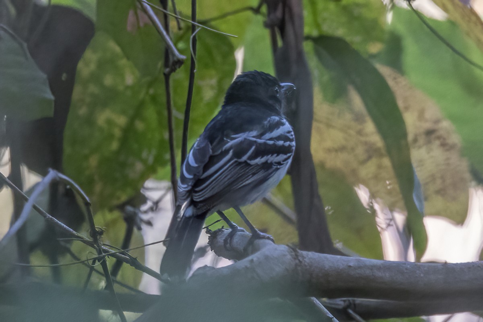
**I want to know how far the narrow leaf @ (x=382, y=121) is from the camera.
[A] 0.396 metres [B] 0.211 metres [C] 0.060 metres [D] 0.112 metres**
[A]

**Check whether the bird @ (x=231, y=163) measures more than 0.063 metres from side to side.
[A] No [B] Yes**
[A]

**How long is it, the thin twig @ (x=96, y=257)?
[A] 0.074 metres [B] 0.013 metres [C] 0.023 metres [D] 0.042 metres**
[A]

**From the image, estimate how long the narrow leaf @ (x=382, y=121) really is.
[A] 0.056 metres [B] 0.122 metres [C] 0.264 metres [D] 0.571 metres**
[B]

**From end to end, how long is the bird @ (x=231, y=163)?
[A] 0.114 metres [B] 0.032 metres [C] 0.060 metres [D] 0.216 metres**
[A]

